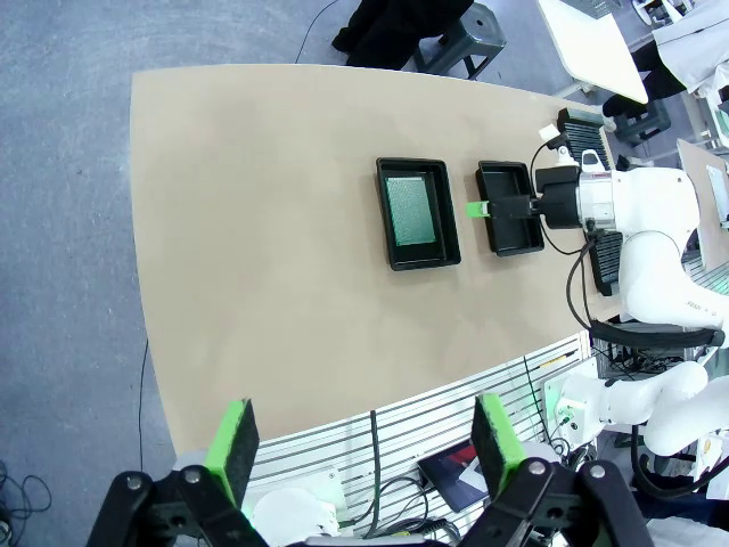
What depth does the camera see the BCB at column 414, row 205 at?
(A) 1.00 m (B) 0.71 m (C) 1.97 m (D) 1.40 m
B
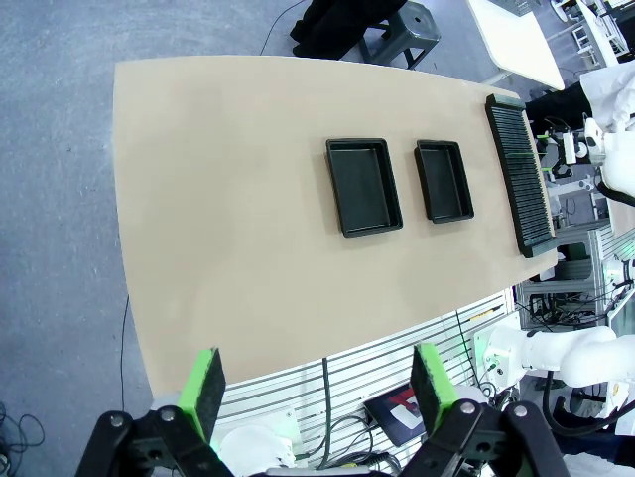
What depth does the camera see the tan table at column 228, row 249 at?
(A) 0.59 m (B) 0.27 m
A
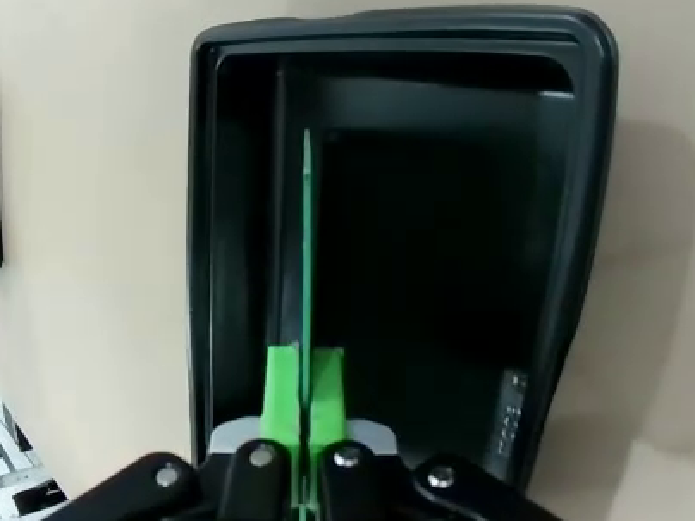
What depth does the camera see the spot at column 427, row 196 at?
(A) 0.17 m (B) 0.36 m
A
